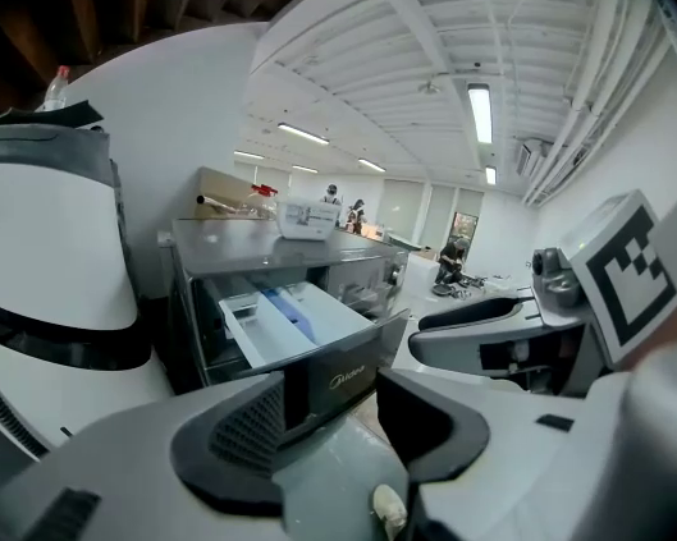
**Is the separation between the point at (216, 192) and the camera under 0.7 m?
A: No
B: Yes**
A

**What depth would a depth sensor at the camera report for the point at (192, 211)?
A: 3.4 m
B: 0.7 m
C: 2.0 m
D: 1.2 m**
D

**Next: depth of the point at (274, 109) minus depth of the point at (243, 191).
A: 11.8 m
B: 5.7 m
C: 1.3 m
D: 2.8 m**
C

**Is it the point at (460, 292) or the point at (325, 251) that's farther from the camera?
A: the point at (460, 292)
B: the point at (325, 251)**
A

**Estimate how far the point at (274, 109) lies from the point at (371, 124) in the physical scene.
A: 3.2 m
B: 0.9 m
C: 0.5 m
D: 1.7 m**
D

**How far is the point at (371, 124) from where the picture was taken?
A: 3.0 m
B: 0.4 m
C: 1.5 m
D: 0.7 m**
A

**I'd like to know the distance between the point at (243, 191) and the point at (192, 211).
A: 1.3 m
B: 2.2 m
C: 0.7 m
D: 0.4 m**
D

